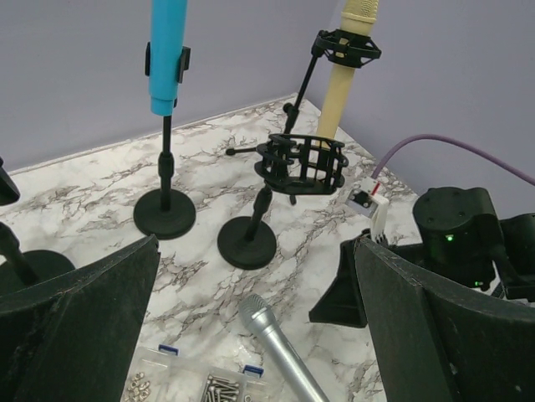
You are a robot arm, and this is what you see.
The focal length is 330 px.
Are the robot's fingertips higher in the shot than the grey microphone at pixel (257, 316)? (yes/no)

yes

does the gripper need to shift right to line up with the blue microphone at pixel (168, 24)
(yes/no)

no

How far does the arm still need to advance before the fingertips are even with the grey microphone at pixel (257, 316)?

102 mm

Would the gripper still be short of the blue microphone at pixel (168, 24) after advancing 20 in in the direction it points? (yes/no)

no

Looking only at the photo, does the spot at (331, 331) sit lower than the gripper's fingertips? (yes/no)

yes

